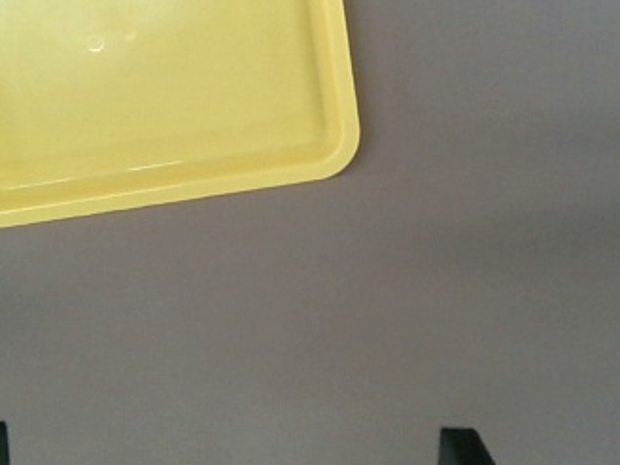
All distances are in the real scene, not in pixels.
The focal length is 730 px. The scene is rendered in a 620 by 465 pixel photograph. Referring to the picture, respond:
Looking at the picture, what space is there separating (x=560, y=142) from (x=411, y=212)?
5.24 inches

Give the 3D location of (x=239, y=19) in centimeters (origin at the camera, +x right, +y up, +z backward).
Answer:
(-5.6, 16.7, -56.2)

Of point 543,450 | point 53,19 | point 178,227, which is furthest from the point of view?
point 543,450

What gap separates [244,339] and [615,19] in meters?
0.401

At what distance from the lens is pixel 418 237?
0.621m

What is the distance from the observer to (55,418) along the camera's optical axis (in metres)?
0.666

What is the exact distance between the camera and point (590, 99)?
23.14 inches

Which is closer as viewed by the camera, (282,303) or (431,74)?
(431,74)

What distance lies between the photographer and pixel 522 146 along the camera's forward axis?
598mm

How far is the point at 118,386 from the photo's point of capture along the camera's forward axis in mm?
657

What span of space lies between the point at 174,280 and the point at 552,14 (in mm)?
376

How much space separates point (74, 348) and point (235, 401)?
0.150 m

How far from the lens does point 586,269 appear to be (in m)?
0.634

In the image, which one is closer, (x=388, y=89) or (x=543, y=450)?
(x=388, y=89)

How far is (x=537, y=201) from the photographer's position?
24.15 inches

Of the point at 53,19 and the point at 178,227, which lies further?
the point at 178,227

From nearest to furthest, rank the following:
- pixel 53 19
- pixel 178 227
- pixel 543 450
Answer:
pixel 53 19, pixel 178 227, pixel 543 450

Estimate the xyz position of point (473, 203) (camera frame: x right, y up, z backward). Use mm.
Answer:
(135, 25, -612)

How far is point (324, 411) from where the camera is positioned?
2.198ft

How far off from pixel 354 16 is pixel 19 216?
31.1 centimetres

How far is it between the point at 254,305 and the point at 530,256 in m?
0.238

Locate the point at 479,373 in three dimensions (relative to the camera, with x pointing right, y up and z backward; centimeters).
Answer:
(14.8, -12.3, -66.2)

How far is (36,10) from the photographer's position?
1.817ft
